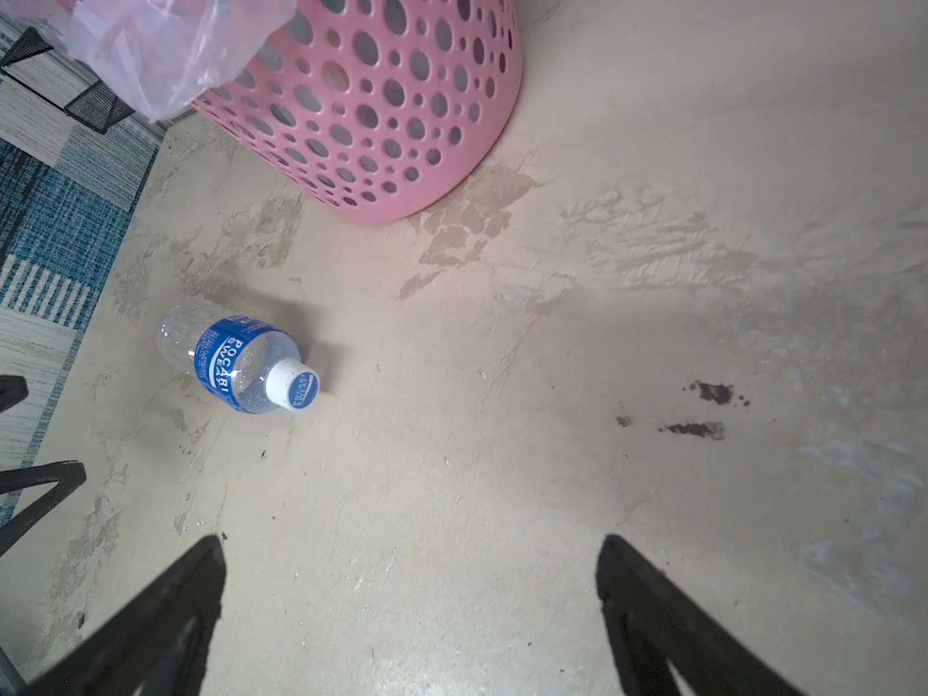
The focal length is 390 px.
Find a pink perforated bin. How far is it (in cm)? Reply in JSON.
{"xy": [372, 100], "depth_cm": 20.7}
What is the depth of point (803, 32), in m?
0.203
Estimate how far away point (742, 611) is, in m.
0.150
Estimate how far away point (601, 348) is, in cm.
20.6
